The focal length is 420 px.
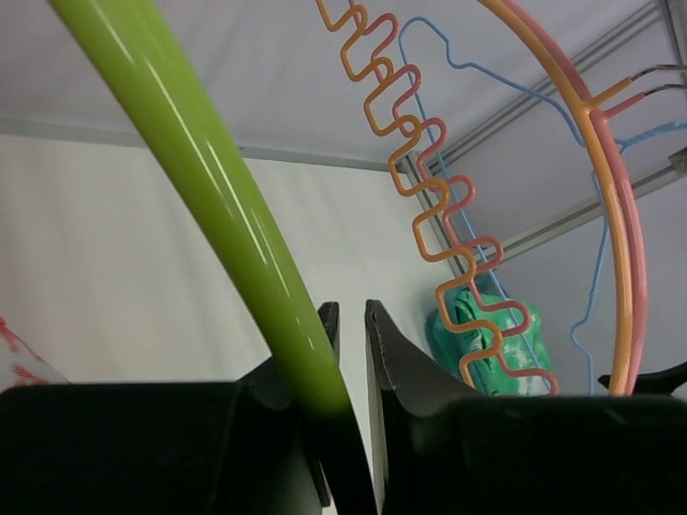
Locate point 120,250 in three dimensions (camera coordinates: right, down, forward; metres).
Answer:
(-0.251, -0.008, 0.458)

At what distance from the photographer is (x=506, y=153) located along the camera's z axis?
3.220 ft

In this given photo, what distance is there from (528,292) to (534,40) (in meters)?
0.84

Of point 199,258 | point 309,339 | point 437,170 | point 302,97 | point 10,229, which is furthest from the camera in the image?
point 437,170

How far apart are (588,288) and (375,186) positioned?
50.9cm

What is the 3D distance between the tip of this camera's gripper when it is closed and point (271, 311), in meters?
0.09

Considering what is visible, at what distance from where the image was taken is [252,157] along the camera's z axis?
2.199 feet

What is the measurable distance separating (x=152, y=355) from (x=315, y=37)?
421 millimetres

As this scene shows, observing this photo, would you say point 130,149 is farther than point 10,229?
Yes

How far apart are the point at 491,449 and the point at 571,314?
3.341 feet

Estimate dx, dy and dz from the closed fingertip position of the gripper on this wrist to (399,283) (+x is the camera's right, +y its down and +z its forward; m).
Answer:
(0.093, 0.028, 0.631)

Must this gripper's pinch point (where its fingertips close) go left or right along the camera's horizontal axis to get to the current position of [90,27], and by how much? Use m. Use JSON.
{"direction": "left", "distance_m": 0.029}

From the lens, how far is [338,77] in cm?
61.8

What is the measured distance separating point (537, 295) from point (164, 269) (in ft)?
2.66

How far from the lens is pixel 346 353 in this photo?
2.013 ft

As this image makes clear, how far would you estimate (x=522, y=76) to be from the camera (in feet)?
2.76

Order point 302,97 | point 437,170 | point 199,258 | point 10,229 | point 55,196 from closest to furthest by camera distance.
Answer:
point 10,229, point 55,196, point 199,258, point 302,97, point 437,170

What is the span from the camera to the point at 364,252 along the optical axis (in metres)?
0.75

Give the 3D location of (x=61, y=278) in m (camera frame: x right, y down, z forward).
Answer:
(-0.281, 0.020, 0.406)

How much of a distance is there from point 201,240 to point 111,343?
6.64 inches

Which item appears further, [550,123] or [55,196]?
[550,123]

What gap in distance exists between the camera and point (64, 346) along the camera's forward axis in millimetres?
384

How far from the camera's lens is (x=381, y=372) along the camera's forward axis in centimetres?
8.5

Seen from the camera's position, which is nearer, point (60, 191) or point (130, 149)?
point (60, 191)

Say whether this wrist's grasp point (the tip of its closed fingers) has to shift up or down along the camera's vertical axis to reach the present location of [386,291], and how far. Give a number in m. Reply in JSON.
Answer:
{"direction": "down", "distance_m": 0.039}

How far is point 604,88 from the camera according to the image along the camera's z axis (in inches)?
32.55

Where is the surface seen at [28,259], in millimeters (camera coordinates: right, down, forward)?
(-305, 1, 395)
